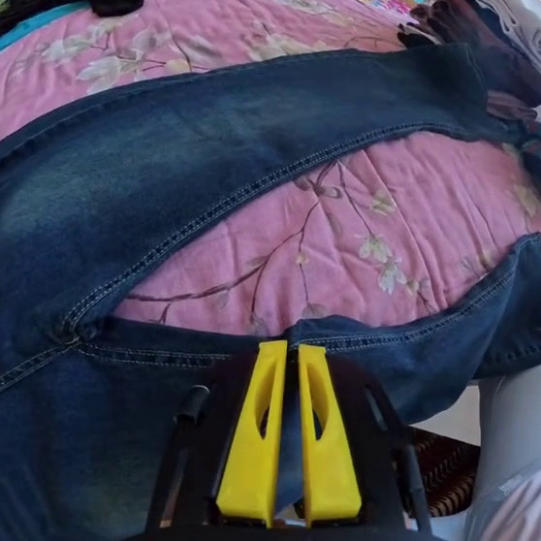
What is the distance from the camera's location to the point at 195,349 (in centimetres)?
18.7

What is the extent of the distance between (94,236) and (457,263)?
0.367 meters

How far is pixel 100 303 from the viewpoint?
0.583 ft

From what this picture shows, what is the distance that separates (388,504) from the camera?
45 millimetres

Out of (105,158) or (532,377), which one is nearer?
(105,158)

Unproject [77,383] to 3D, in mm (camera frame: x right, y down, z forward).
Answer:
(-144, 71, 160)

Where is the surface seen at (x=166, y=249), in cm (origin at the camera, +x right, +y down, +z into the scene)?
(-7.9, -1.8, 20.5)

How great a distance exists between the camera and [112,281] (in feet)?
0.604

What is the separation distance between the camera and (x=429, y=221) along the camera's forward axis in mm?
289

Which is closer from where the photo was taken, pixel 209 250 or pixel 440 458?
pixel 209 250

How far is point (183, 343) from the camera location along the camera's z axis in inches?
7.38

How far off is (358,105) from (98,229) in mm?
323

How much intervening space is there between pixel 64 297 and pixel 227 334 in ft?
0.419

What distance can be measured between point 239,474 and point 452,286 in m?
0.302

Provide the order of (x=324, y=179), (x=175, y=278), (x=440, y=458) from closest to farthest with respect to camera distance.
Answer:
(x=175, y=278) < (x=324, y=179) < (x=440, y=458)

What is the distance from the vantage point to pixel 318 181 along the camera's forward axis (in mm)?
269

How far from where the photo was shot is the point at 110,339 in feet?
0.582

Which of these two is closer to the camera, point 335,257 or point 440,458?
point 335,257

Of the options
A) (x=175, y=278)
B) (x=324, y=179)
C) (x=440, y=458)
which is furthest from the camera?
(x=440, y=458)

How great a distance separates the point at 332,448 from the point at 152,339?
0.160 metres

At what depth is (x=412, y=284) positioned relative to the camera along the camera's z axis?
255 millimetres

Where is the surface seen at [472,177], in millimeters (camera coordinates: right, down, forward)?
(299, -162, 345)
